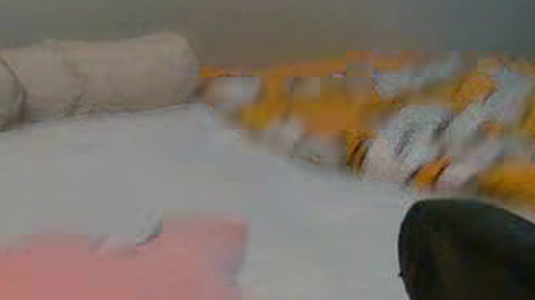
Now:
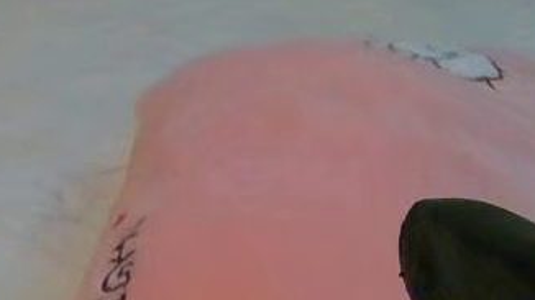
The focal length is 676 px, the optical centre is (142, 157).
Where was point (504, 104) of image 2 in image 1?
[182, 284]
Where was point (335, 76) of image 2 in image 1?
[54, 264]
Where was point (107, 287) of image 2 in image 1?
out of view
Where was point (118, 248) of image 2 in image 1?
out of view
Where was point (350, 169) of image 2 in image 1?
out of view
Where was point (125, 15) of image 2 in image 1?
out of view
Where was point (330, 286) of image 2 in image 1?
out of view
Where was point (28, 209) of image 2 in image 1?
out of view
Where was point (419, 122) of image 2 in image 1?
out of view
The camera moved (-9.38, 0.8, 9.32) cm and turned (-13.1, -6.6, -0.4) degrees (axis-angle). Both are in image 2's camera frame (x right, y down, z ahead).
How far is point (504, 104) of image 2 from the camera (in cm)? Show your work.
In image 1: (182, 284)
Lens distortion: small
Without the rotation = (182, 284) rotated by (13.1, 6.6, 0.4) degrees = (260, 129)
Parallax in x = 260 - 504 = -244 px
Pixels from centre = 260 - 142 = 118 px
Depth = (focal length * move right - pixels from centre * move ahead) / parallax = (676 * (-9.38) - 118 * 9.32) / (-244) = (-6340.88 - 1099.76) / (-244) = -7440.64 / (-244) = 30.5 cm
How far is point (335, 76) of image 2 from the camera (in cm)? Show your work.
In image 1: (54, 264)
Lens distortion: small
Without the rotation = (54, 264) rotated by (13.1, 6.6, 0.4) degrees = (133, 108)
Parallax in x = 133 - 335 = -202 px
Pixels from centre = 133 - 142 = -9 px
Depth = (focal length * move right - pixels from centre * move ahead) / parallax = (676 * (-9.38) - (-9) * 9.32) / (-202) = (-6340.88 - (-83.88)) / (-202) = -6257 / (-202) = 31.0 cm
